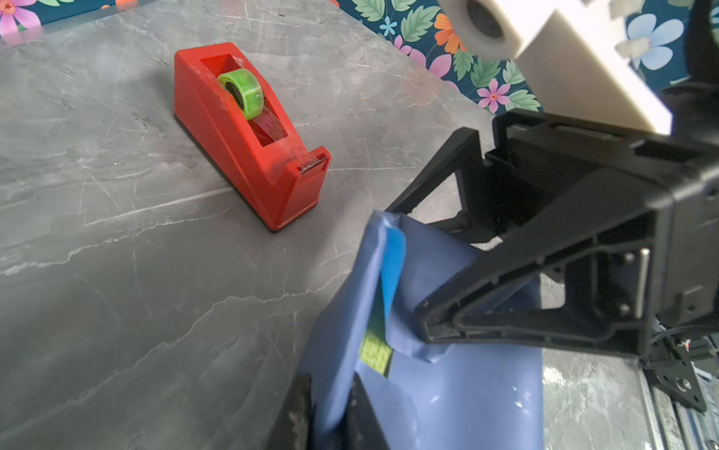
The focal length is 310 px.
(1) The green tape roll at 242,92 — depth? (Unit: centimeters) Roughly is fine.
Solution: 23 centimeters.
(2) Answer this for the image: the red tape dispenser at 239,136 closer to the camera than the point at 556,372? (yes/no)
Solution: Yes.
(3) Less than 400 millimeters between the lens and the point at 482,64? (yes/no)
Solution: No.
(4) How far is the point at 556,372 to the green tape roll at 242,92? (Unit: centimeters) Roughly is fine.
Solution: 39 centimeters.
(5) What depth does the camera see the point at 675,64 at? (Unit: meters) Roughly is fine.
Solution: 0.54 meters.
